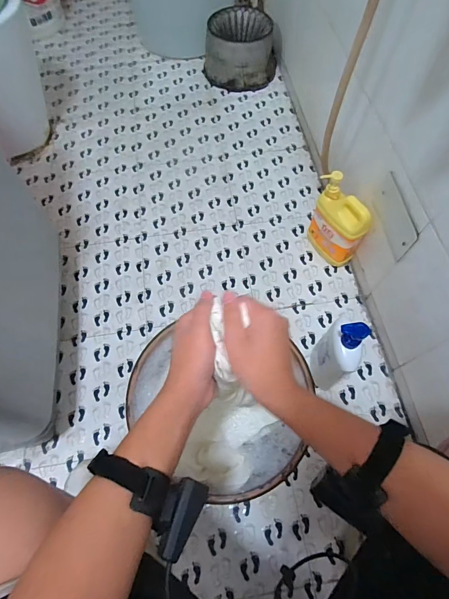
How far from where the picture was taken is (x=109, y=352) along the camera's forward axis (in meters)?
0.916

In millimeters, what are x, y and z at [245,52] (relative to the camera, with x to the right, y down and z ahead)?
(77, -912, 1273)

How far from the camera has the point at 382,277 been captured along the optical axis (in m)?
0.858

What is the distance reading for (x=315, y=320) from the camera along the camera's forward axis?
3.122ft

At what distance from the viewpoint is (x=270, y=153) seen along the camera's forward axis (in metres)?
1.223

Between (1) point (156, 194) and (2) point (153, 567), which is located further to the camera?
(1) point (156, 194)

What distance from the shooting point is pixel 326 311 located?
0.957 meters

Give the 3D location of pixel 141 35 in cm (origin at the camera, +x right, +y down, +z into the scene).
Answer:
(-36.3, -115.8, 151.5)

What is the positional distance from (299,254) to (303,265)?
4.0 centimetres

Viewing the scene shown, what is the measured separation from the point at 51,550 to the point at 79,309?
2.566ft

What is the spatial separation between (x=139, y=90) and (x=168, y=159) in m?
0.400

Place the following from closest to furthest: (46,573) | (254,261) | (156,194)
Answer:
(46,573), (254,261), (156,194)

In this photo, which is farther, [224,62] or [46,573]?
[224,62]

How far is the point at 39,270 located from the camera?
0.725 meters

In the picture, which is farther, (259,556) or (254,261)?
(254,261)

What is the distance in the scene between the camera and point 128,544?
0.920ft

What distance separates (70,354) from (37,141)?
0.806 m

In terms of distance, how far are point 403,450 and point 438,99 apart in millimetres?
591

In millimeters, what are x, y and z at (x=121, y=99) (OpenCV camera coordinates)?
(-404, -789, 1361)

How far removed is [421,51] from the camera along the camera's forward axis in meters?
0.613

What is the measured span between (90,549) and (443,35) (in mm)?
822

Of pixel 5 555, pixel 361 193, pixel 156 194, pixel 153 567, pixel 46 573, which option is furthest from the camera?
pixel 156 194

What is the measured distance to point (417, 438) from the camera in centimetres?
83.5
